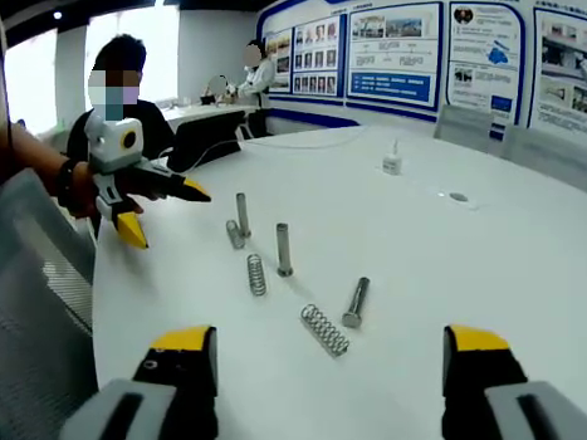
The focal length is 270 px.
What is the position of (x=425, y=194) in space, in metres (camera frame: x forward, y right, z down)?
(0.459, 0.250, -0.048)

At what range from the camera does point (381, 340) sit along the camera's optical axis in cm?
19.7

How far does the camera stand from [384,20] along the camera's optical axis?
1.949 m

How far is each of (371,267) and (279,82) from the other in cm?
415.8

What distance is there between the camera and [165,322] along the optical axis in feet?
0.714

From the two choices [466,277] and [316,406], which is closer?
[316,406]

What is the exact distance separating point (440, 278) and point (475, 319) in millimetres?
68

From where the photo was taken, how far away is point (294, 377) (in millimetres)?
173

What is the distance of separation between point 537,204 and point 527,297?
1.233 feet

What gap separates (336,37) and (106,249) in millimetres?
3203

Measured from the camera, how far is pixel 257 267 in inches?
10.86

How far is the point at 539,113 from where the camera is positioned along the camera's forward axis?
113.6 cm

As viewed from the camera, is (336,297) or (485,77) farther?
(485,77)

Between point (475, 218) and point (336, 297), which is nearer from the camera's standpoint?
point (336, 297)

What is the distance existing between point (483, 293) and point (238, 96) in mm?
2782

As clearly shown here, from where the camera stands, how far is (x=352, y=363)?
18.0 cm

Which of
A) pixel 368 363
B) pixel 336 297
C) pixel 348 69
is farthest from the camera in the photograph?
pixel 348 69

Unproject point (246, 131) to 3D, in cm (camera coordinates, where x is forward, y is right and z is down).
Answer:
(248.3, -47.4, -85.9)

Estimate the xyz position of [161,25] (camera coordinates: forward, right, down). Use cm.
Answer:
(299.2, -225.7, -298.4)

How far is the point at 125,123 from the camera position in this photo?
10.61 inches

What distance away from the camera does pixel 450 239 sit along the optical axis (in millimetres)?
321

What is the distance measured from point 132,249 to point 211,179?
0.267 meters

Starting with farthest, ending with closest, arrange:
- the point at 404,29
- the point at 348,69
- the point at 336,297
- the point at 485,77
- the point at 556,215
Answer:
the point at 348,69, the point at 404,29, the point at 485,77, the point at 556,215, the point at 336,297
